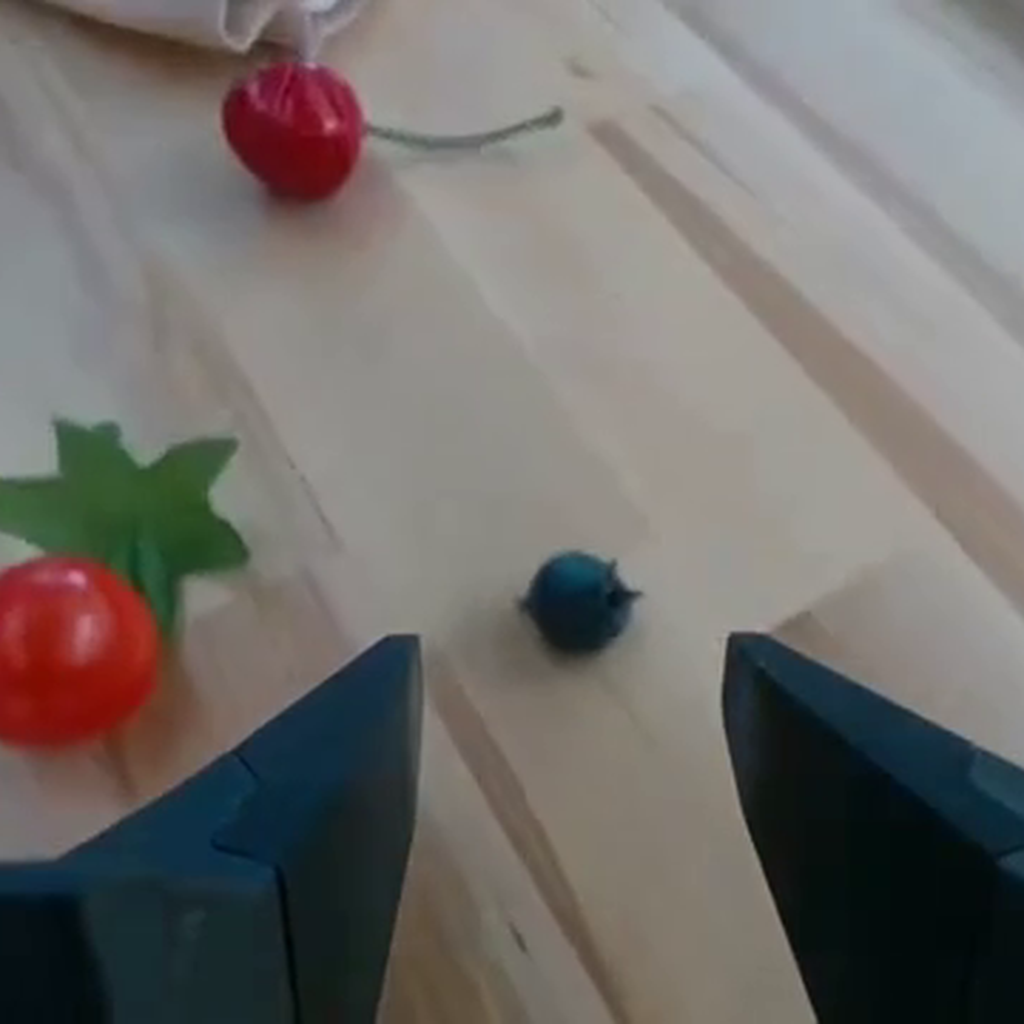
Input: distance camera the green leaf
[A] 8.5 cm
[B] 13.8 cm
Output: [B]
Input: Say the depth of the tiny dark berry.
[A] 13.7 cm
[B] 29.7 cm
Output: [A]
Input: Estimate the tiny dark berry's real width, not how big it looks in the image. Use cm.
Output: 1.6 cm
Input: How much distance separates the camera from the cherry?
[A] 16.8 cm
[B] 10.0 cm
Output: [A]
